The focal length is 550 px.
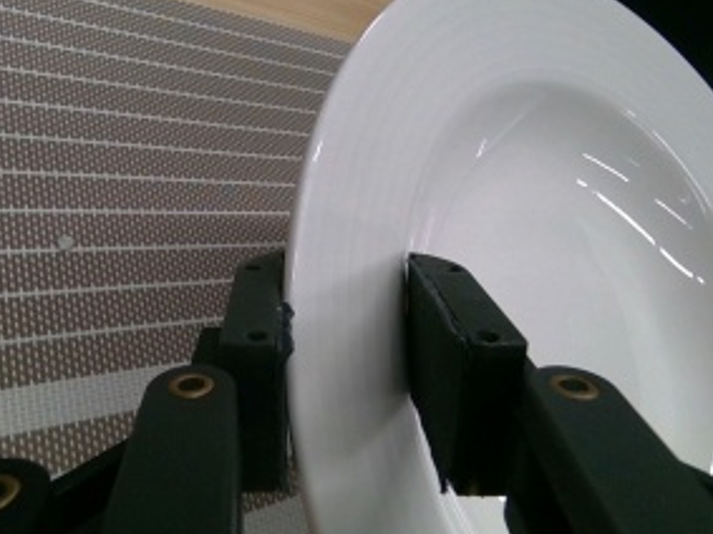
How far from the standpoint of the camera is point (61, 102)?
16.9 centimetres

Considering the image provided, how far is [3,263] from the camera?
0.137m

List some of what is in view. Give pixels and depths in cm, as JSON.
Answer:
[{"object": "plate", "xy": [575, 195], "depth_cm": 17.9}, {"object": "mat", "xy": [21, 157], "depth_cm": 15.2}]

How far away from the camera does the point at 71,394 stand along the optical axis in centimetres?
13.5

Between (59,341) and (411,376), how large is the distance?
99 mm

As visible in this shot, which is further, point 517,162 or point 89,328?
point 517,162

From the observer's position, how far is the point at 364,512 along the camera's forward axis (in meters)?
0.084

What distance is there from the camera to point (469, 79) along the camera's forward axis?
0.124 m

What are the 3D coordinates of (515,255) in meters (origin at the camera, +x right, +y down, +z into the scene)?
(0.046, -0.003, 0.165)

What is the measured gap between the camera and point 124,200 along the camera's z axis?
0.551 feet

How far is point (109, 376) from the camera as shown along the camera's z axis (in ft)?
0.468

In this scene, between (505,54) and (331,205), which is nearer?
(331,205)

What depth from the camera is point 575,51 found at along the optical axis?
16.3 centimetres

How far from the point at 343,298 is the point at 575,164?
0.383 ft

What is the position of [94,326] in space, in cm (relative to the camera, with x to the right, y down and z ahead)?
(-7.3, 1.7, 14.6)

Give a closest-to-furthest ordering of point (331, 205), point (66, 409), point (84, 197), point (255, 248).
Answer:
point (331, 205)
point (66, 409)
point (84, 197)
point (255, 248)

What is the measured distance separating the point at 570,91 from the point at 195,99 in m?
0.130

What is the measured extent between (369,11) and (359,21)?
0.017 m
